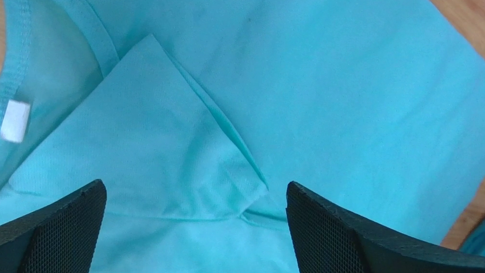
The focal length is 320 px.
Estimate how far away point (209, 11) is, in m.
0.224
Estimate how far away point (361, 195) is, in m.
0.358
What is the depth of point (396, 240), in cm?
8.1
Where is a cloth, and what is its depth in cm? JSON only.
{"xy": [217, 84], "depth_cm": 24.7}
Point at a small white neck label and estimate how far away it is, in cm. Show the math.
Pixel: (17, 111)
Endpoints: (10, 141), (20, 101)
Size in pixels = sqrt((20 - 10)**2 + (141 - 101)**2) = 41 px
Physical size ~ 2.7 cm
Depth = focal length * physical size / size in pixels = 320 * 2.7 / 41 = 21.1 cm
